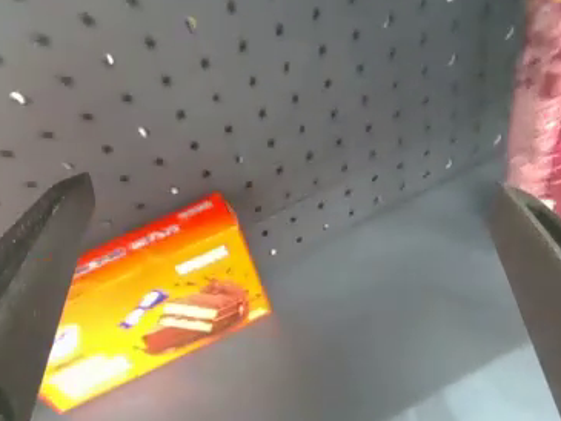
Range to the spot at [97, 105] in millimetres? 277 millimeters
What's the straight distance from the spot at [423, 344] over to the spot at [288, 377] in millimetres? 95 millimeters
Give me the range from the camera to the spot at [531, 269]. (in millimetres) 109 millimeters
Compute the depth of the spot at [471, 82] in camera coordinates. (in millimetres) 392 millimeters
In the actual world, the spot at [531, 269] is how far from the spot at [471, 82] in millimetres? 317 millimeters
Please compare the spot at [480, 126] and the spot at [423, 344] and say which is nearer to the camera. the spot at [423, 344]
